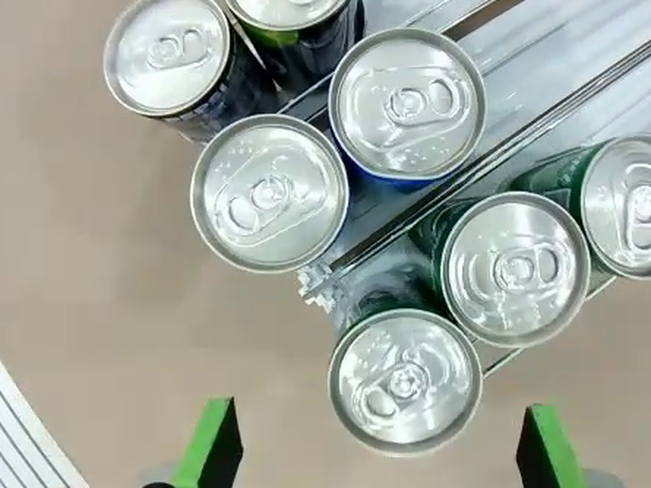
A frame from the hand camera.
the surface at 101,304 camera range (centimetres):
32.4
the surface at 100,107 camera range (centimetres):
31.8
the surface at 54,349 camera range (centimetres):
32.8
the surface at 408,363 camera range (centimetres):
16.7
the surface at 149,351 camera range (centimetres):
32.3
the surface at 378,366 camera range (centimetres):
16.9
